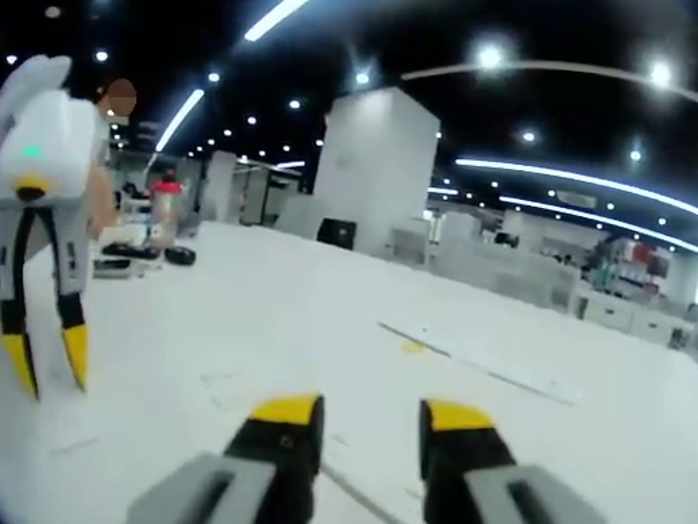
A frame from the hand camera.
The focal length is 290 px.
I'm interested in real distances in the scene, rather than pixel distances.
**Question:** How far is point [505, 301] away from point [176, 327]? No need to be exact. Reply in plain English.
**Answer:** Taking depth into account, point [505, 301] and point [176, 327] are 79 cm apart.

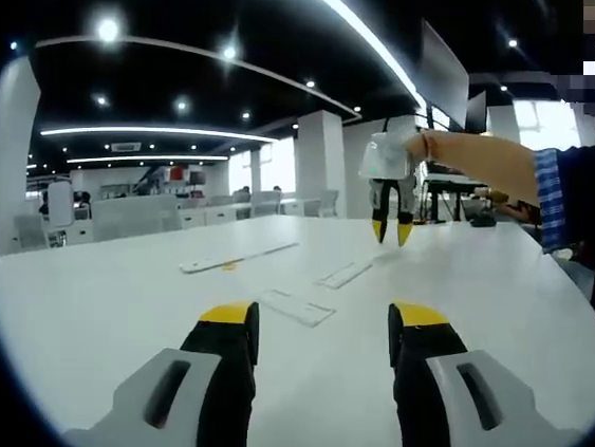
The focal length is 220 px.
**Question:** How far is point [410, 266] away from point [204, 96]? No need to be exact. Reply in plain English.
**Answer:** Taking depth into account, point [410, 266] and point [204, 96] are 424 cm apart.

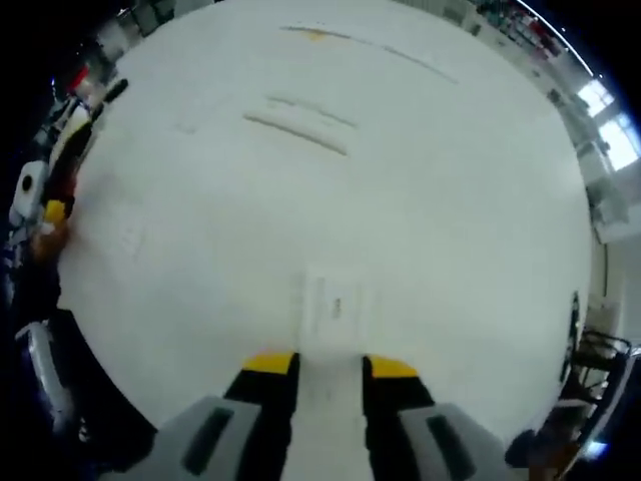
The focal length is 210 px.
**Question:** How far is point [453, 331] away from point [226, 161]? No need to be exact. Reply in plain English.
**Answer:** Taking depth into account, point [453, 331] and point [226, 161] are 17 cm apart.

